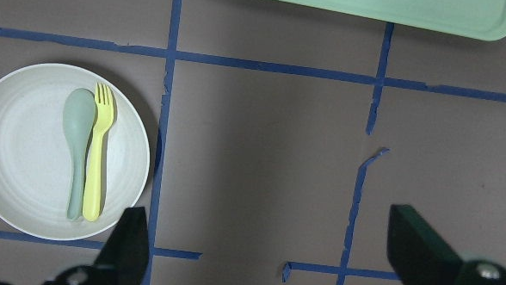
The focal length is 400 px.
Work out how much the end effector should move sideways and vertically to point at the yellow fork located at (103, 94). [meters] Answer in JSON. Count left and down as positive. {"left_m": 0.164, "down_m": -0.007}
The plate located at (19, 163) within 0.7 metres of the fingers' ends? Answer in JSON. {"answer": true}
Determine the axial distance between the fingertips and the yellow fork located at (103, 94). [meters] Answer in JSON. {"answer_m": 0.283}
